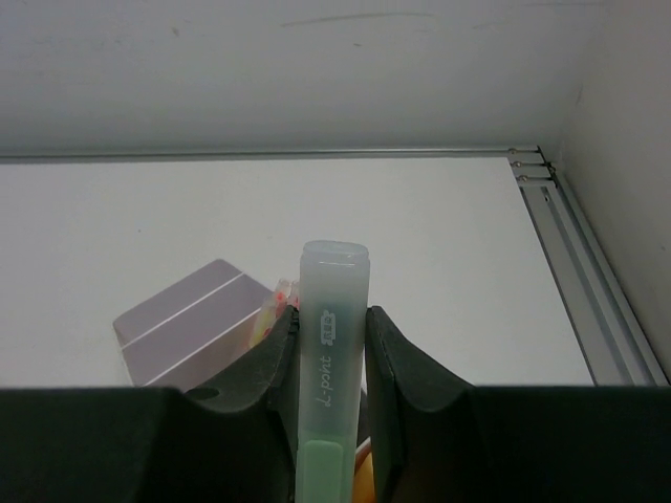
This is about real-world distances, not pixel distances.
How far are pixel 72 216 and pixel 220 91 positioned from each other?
0.779 feet

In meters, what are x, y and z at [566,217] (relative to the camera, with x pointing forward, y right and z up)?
(0.458, 0.253, 0.041)

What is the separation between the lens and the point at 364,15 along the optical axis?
0.466 metres

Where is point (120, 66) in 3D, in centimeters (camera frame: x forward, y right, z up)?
(52.2, -28.2, 24.0)

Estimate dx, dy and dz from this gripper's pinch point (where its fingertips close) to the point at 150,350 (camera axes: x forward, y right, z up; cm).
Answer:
(11.0, -11.8, -3.7)

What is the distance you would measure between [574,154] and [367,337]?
50.7cm

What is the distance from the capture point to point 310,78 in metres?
0.519

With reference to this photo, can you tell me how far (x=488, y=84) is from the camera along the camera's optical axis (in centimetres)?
51.2

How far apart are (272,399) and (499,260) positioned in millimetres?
370

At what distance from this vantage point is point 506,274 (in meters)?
0.391

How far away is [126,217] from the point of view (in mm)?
471

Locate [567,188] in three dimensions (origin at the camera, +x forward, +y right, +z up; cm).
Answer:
(49.6, 27.5, 8.0)

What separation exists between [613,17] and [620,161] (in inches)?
6.25

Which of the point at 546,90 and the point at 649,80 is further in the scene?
the point at 546,90

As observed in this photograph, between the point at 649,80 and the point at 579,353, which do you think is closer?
the point at 579,353

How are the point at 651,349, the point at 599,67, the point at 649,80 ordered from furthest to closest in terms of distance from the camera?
the point at 599,67, the point at 649,80, the point at 651,349

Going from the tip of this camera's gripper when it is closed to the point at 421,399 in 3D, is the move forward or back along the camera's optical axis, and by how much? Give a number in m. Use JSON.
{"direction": "back", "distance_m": 0.079}

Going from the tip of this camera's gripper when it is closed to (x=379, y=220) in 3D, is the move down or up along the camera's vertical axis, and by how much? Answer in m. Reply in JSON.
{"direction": "up", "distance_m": 0.060}

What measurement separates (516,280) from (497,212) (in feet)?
0.307

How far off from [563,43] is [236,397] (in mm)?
559

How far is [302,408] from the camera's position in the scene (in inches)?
5.53

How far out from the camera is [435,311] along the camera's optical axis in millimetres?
368

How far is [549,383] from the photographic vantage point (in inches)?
12.54

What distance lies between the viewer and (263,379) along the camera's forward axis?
8.3cm

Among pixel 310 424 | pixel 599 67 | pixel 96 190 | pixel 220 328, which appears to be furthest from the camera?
pixel 96 190

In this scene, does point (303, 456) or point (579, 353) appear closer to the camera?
point (303, 456)

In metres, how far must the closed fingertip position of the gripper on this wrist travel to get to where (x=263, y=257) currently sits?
0.283
